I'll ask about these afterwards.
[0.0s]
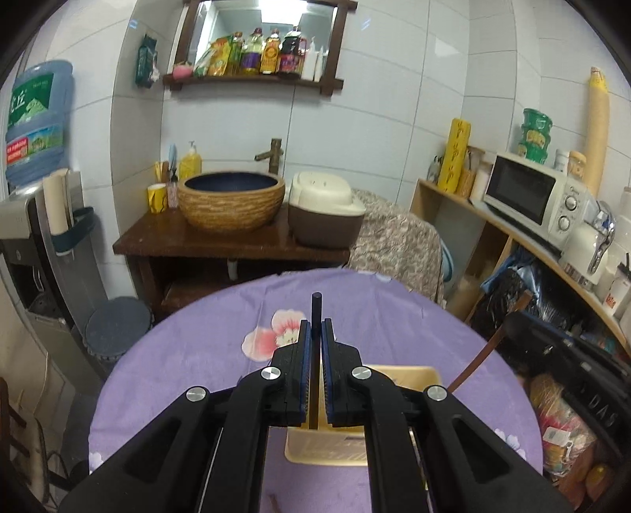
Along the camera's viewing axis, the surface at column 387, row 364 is 38.5 cm out.
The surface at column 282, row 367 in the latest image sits 8.6 cm from the camera.
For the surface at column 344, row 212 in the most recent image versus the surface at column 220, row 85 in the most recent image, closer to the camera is the surface at column 344, row 212 in the most recent image.
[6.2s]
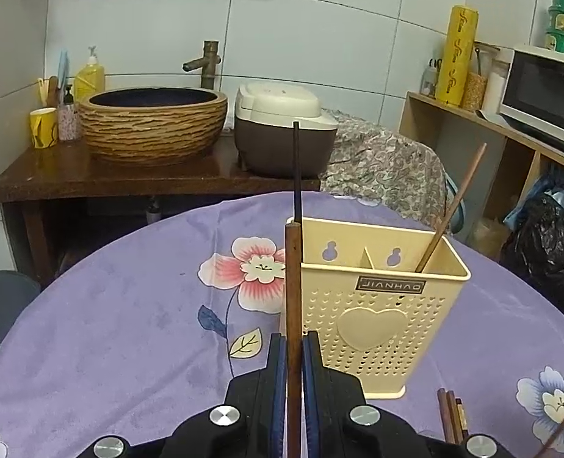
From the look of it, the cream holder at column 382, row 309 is 27.3 cm from the camera.
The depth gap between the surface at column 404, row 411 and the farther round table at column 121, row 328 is 5.0 cm.
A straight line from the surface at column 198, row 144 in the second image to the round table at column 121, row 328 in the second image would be 55.8 cm long.
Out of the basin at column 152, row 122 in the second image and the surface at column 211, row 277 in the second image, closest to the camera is the surface at column 211, row 277 in the second image.
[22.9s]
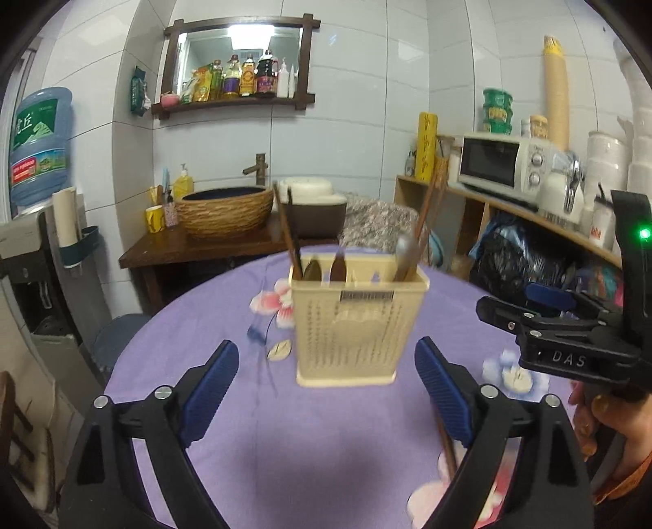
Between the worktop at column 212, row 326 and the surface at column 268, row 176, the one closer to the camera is the worktop at column 212, row 326.
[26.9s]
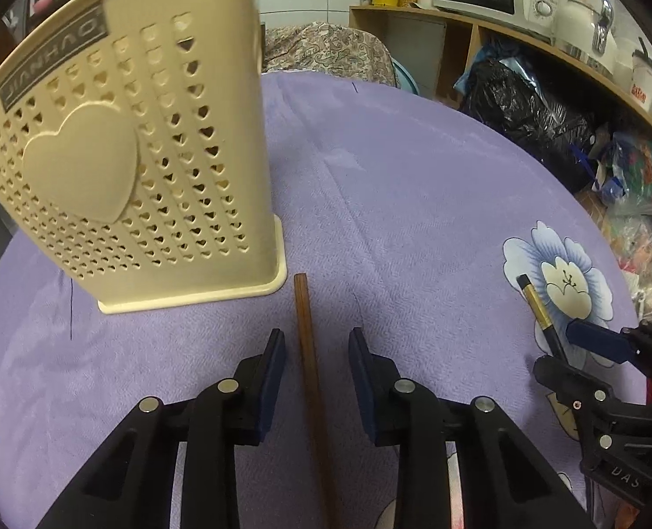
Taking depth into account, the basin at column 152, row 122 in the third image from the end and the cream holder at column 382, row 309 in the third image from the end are 64.5 cm apart.
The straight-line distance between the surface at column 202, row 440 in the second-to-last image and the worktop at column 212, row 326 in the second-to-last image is 21.4 cm.
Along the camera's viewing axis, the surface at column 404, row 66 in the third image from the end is 125.5 cm out.
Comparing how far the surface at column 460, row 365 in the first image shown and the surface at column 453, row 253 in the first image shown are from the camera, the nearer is the surface at column 460, row 365 in the first image shown.
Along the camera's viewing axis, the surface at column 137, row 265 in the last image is 10.8 cm out.
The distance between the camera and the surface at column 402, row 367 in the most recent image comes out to 12.0 cm.
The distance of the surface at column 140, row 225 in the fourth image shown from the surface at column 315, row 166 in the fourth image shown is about 15.7 cm.
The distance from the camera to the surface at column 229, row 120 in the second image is 113.9 cm.
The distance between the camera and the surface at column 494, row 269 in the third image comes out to 69.2 cm.
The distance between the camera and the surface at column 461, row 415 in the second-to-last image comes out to 6.5 cm.
